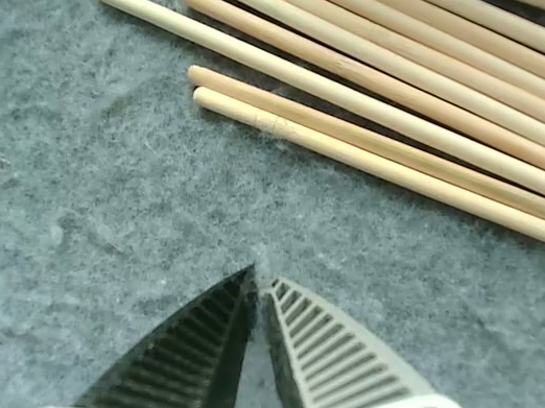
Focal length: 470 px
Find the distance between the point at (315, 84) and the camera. 13.5 cm
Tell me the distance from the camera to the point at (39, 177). 14.7 cm
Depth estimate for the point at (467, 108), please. 13.1 cm
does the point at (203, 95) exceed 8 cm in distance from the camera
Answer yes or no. yes
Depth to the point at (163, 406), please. 7.7 cm
